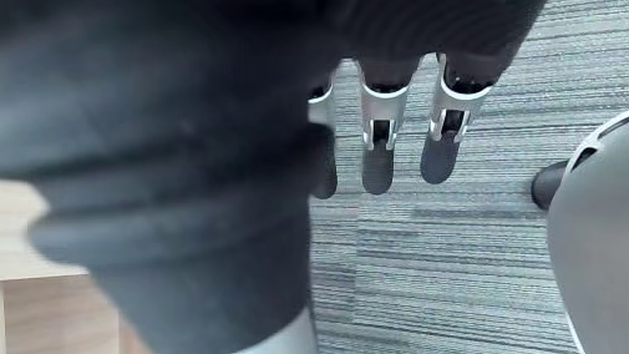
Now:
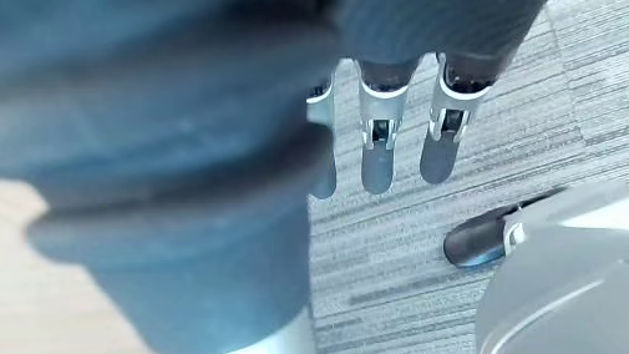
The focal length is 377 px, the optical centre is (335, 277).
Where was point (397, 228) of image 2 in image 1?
[489, 149]
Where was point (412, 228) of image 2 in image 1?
[506, 153]
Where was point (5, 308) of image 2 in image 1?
hidden
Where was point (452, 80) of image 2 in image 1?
on the gripper
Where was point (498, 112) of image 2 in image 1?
out of view
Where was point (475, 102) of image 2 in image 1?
on the gripper
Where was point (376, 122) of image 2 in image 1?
on the gripper
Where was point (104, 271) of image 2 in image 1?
on the gripper
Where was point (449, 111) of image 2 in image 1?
on the gripper
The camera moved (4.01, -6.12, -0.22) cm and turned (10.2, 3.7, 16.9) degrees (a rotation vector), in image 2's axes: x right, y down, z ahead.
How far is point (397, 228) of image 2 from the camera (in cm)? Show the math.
Match in image 1: (489, 149)
Lens distortion: small
With the camera's turn undone = (489, 149) rotated by (-10.2, -3.7, -16.9) degrees = (424, 189)
Parallax in y = 189 − 228 = -39 px
Pixels from centre = 189 − 277 = -88 px
Depth = (focal length × move down − pixels from centre × move ahead) ÷ parallax = (377 × (-6.12) − (-88) × (-0.22)) ÷ (-39) = (-2307.24 − 19.36) ÷ (-39) = -2326.6 ÷ (-39) = 59.7 cm
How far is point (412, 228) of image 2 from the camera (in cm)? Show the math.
Match in image 1: (506, 153)
Lens distortion: small
With the camera's turn undone = (506, 153) rotated by (-10.2, -3.7, -16.9) degrees = (440, 188)
Parallax in y = 188 − 228 = -40 px
Pixels from centre = 188 − 277 = -89 px
Depth = (focal length × move down − pixels from centre × move ahead) ÷ parallax = (377 × (-6.12) − (-89) × (-0.22)) ÷ (-40) = (-2307.24 − 19.58) ÷ (-40) = -2326.82 ÷ (-40) = 58.2 cm
